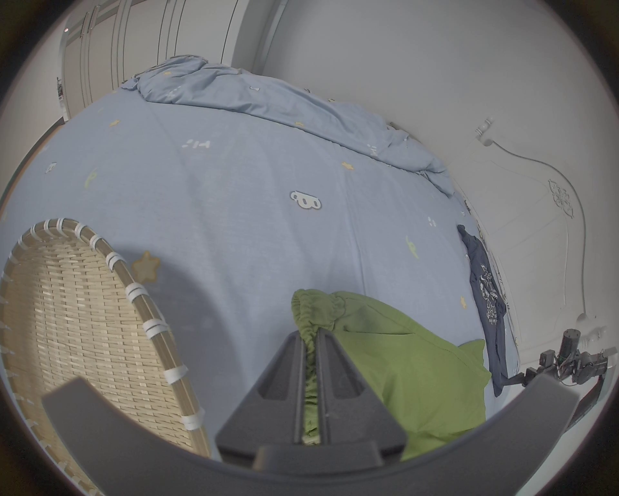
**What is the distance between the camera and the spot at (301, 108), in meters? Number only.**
0.391

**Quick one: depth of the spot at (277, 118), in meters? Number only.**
0.363

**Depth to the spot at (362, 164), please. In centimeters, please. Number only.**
41.3

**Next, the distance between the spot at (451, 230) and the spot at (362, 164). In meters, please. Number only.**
0.396

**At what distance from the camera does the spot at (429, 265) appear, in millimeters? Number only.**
312

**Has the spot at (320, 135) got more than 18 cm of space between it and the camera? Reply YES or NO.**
YES

